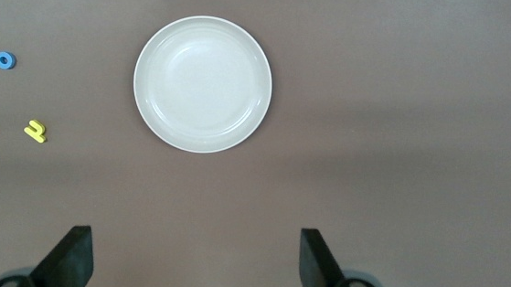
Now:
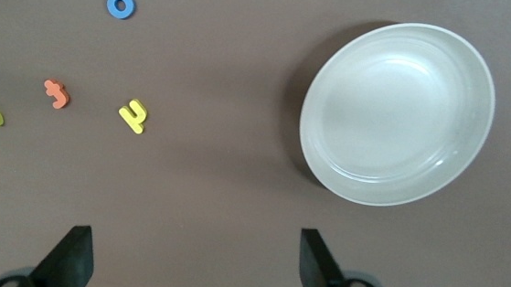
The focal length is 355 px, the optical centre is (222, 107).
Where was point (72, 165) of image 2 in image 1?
[6, 178]
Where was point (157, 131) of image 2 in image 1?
[54, 137]
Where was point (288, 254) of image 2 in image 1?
[179, 210]
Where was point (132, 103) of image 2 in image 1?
[31, 122]
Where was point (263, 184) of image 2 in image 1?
[140, 159]
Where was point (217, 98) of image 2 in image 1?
[86, 104]
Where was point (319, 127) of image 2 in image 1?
[158, 106]
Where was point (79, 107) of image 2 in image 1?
out of view
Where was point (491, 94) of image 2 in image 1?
[262, 50]
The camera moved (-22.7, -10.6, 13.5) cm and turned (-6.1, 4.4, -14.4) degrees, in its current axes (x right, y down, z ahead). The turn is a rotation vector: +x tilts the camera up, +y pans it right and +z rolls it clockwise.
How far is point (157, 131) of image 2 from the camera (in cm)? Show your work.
Same point in image 1: (54, 137)
Lens distortion: small
Corrected for the turn = (54, 137) rotated by (6.1, -4.4, 14.4) degrees = (21, 52)
Parallax in x = 21 − 157 = -136 px
Pixels from centre = 21 − 222 = -201 px
Depth = (focal length × move right − pixels from centre × move ahead) / parallax = (355 × (-22.7) − (-201) × 13.5) / (-136) = (-8058.5 − (-2713.5)) / (-136) = -5345 / (-136) = 39.3 cm
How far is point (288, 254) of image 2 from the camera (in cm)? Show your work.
Same point in image 1: (179, 210)
Lens distortion: small
Corrected for the turn = (179, 210) rotated by (6.1, -4.4, 14.4) degrees = (133, 155)
Parallax in x = 133 − 288 = -155 px
Pixels from centre = 133 − 222 = -89 px
Depth = (focal length × move right − pixels from centre × move ahead) / parallax = (355 × (-22.7) − (-89) × 13.5) / (-155) = (-8058.5 − (-1201.5)) / (-155) = -6857 / (-155) = 44.2 cm
